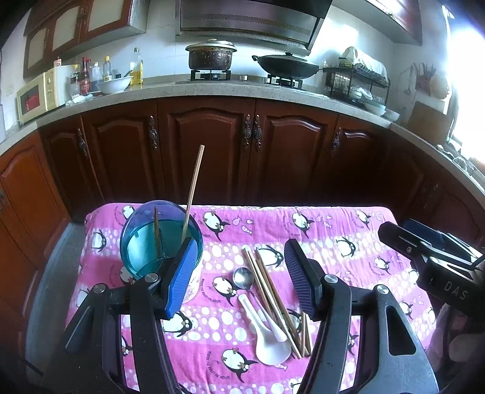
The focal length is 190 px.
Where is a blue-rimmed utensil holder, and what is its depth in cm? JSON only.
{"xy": [161, 239], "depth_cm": 27.1}
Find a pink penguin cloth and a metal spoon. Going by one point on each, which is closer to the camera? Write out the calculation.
Pink penguin cloth: pixel (333, 236), depth ~ 39.7 cm
Metal spoon: pixel (242, 277), depth ~ 32.4 cm
Compare the depths: 32.4 < 39.7
Closer to the camera: metal spoon
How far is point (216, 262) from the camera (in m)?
0.349
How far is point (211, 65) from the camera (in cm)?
69.8
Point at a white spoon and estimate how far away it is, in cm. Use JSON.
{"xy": [267, 339], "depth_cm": 23.0}
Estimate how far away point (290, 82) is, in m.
0.833
